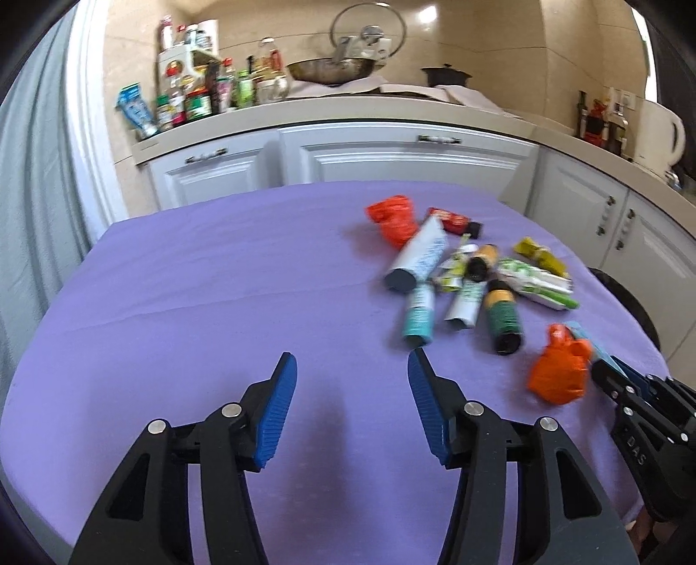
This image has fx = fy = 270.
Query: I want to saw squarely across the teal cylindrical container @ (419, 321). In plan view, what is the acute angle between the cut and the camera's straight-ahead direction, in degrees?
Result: 73
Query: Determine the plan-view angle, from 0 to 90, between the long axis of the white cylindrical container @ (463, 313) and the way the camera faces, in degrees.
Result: 34
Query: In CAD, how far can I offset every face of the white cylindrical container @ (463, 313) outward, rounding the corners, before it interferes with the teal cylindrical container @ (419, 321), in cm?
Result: 0.9
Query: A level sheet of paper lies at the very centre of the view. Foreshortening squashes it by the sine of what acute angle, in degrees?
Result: 38
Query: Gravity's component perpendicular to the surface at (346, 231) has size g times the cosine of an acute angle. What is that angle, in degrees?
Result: 0
